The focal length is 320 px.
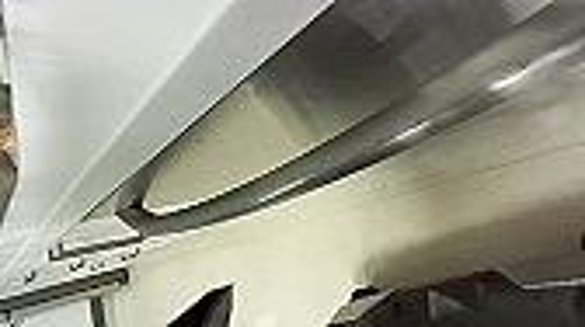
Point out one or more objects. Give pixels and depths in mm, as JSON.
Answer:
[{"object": "handle", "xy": [349, 161], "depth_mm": 170}]

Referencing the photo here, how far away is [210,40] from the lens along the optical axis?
0.115 m

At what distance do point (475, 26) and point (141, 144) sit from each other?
0.213 m

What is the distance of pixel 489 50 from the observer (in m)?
0.154

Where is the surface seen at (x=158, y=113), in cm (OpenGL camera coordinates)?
(-6.7, 2.5, -15.8)

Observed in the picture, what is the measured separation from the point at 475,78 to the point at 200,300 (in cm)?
16.4

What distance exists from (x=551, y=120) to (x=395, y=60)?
2.335 ft

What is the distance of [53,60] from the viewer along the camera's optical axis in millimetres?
163

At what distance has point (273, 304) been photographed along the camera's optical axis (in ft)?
4.444

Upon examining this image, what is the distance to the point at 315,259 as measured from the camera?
46.51 inches

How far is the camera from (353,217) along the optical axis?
105.6 cm

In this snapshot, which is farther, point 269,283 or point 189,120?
point 269,283

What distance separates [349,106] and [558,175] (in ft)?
2.311

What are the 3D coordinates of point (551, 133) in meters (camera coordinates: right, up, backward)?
(0.581, 0.066, -0.700)

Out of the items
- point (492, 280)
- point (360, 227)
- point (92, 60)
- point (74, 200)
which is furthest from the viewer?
point (360, 227)

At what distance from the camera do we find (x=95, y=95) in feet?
0.522

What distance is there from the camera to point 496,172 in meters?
0.771

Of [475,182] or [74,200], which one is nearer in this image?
[74,200]
